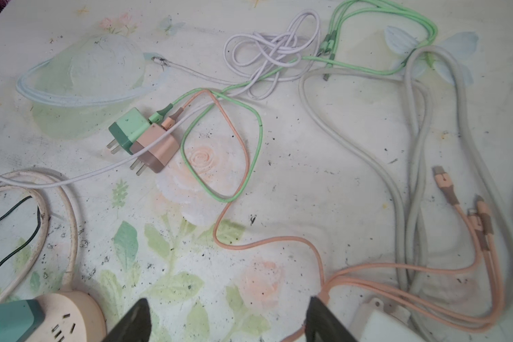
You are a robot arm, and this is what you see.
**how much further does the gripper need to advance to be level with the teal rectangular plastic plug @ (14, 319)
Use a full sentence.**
Looking down the gripper's axis, the fingertips are behind the teal rectangular plastic plug @ (14, 319) by 3 inches.

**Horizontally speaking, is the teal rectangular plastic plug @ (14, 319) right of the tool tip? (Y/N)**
N

